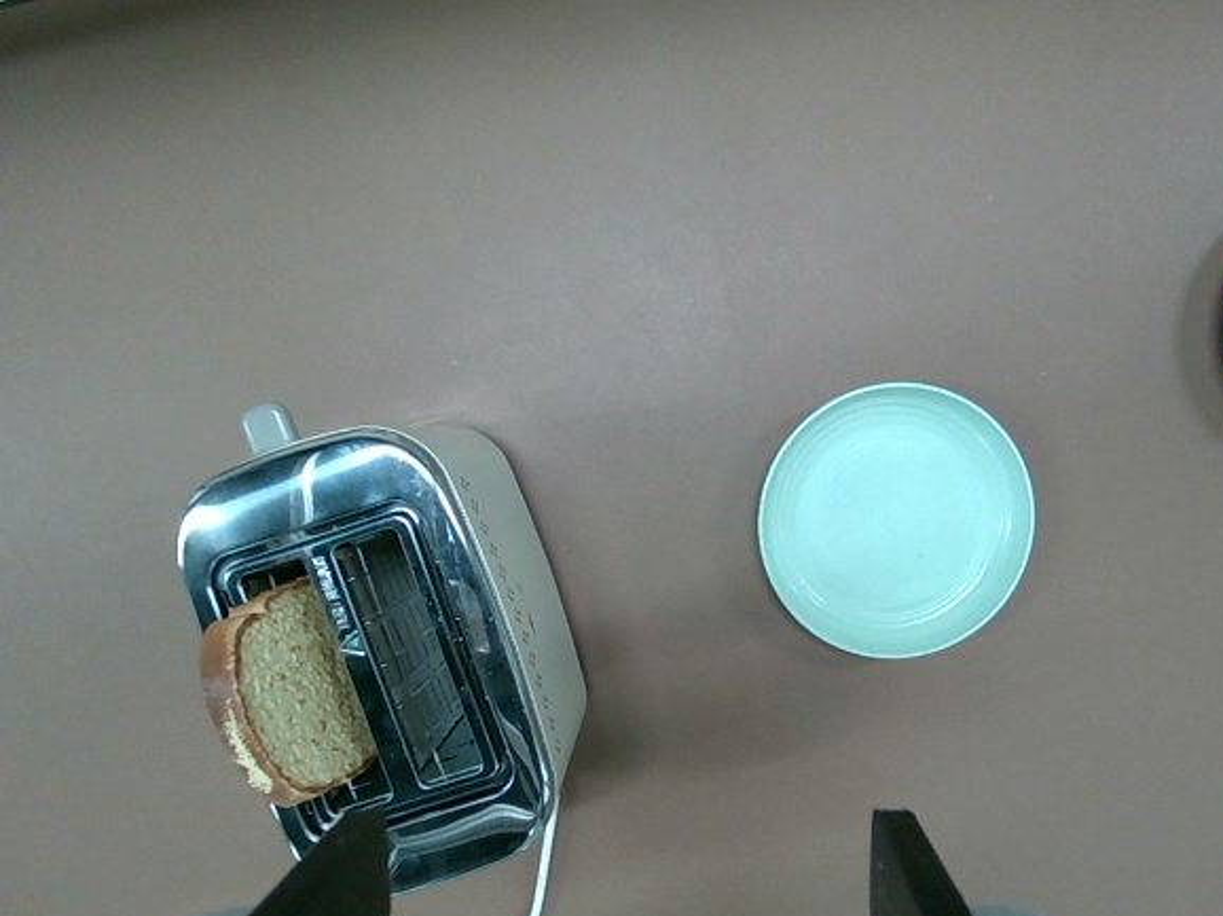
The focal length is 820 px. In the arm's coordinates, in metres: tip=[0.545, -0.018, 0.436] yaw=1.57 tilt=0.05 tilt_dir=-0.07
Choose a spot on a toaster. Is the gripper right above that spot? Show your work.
Toaster: at (411, 534)
Spot straight below the gripper: (672, 518)
Offset right in the image: about -0.131 m
Offset up in the image: about 0.021 m
Image right, in the arm's axes = (cos(yaw), sin(yaw)) = (cos(1.57), sin(1.57)) = (0.001, 1.000)
Image up, in the arm's axes = (-sin(yaw), cos(yaw)) = (-1.000, 0.001)
Move = offset right * image right + offset up * image up = -0.131 * (0.001, 1.000) + 0.021 * (-1.000, 0.001) = (-0.021, -0.131) m
Target = tip + move = (0.545, -0.018) + (-0.021, -0.131) = (0.524, -0.149) m
Length of the move = sqrt((-0.021)^2 + (-0.131)^2) = 0.133 m
Lined up (within 0.02 m)? 0.133 >= 0.02, so no
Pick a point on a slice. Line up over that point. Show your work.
Slice: at (284, 707)
Spot straight below the gripper: (672, 518)
Offset right in the image: about -0.190 m
Offset up in the image: about -0.060 m
Image right, in the arm's axes = (cos(yaw), sin(yaw)) = (cos(1.57), sin(1.57)) = (0.001, 1.000)
Image up, in the arm's axes = (-sin(yaw), cos(yaw)) = (-1.000, 0.001)
Move = offset right * image right + offset up * image up = -0.190 * (0.001, 1.000) + (-0.060) * (-1.000, 0.001) = (0.060, -0.190) m
Target = tip + move = (0.545, -0.018) + (0.060, -0.190) = (0.605, -0.208) m
Length of the move = sqrt(0.060^2 + (-0.190)^2) = 0.199 m
Lined up already (within 0.02 m)? 0.199 >= 0.02, so no
